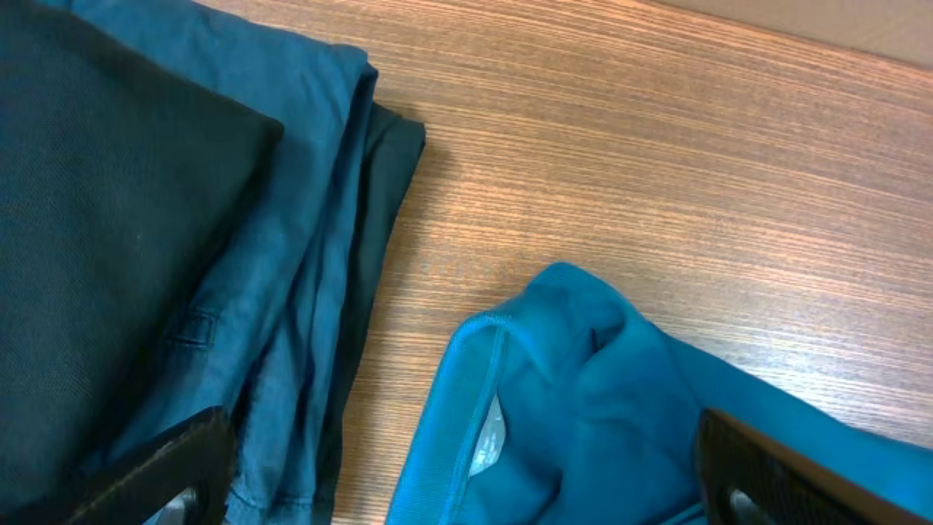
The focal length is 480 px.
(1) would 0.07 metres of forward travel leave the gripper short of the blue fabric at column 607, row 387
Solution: Yes
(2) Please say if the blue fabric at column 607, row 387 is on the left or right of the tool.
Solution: right
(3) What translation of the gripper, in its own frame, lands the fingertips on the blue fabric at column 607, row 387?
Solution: 0.079 metres to the right / 0.107 metres down / 0.138 metres forward
